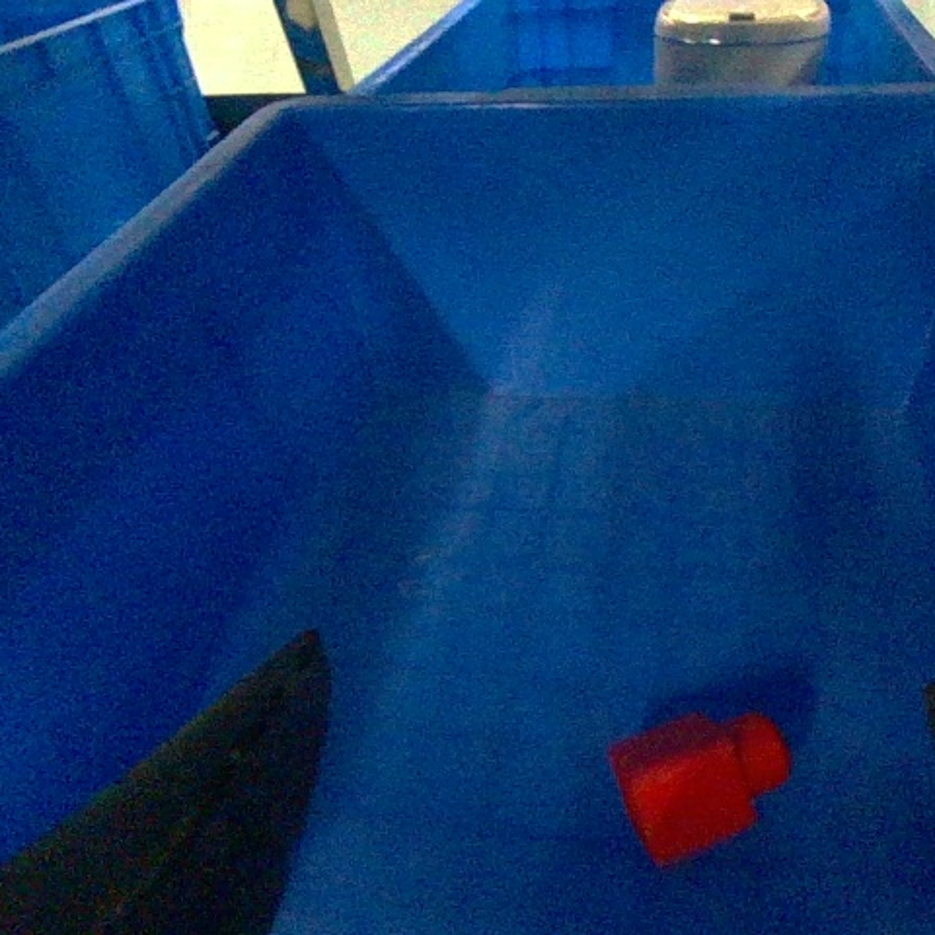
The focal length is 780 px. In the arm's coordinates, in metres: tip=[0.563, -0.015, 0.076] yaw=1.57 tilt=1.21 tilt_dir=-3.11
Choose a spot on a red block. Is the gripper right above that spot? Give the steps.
Red block: pixel (696, 782)
Going straight down, the gripper lands at: (641, 933)
Offset right in the picture: about 0.020 m
Offset up in the picture: about 0.038 m
Picture right, in the arm's axes = (cos(yaw), sin(yaw)) = (cos(1.57), sin(1.57)) = (0.001, 1.000)
Picture up, in the arm's axes = (-sin(yaw), cos(yaw)) = (-1.000, 0.001)
Move = offset right * picture right + offset up * picture up = 0.020 * (0.001, 1.000) + 0.038 * (-1.000, 0.001) = (-0.038, 0.020) m
Target = tip + move = (0.563, -0.015) + (-0.038, 0.020) = (0.525, 0.005) m
Length of the move = sqrt((-0.038)^2 + 0.020^2) = 0.043 m
Lined up (within 0.02 m)? 0.043 >= 0.02, so no
